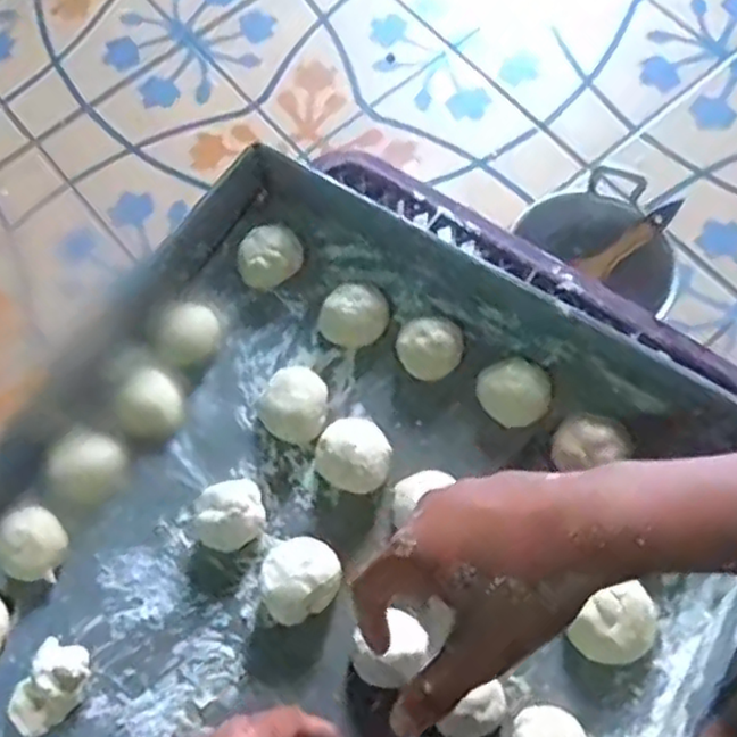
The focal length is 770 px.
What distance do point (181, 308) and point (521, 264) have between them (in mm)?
259

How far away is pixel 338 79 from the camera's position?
101.8 cm

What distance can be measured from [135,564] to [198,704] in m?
0.101

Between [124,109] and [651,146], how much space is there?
0.679m

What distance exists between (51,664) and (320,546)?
0.599 feet

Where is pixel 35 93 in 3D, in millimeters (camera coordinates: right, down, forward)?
(-447, -369, 1042)

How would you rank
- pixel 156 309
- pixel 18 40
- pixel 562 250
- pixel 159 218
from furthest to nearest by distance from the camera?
1. pixel 18 40
2. pixel 159 218
3. pixel 562 250
4. pixel 156 309

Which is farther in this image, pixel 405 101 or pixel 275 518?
pixel 405 101

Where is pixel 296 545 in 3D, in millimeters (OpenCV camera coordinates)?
(-47, 116, 509)

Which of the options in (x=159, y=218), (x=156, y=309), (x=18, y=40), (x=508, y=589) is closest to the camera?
(x=508, y=589)

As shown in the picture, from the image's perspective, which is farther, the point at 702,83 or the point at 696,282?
the point at 702,83

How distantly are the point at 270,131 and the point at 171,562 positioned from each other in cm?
63.7

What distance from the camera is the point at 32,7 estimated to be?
1.092 m

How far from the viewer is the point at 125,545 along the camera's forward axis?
0.535 m

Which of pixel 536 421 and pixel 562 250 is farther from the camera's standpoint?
pixel 562 250

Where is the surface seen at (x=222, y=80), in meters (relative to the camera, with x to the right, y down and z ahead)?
(-0.194, -0.383, 1.028)

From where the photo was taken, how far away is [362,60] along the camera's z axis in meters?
1.027

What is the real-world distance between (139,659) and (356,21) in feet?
2.852

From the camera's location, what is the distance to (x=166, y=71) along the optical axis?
3.426 ft

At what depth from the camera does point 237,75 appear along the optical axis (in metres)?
1.032

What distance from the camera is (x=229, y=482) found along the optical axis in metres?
0.527

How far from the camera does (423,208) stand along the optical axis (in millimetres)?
621

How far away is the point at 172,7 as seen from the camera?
1.081 meters
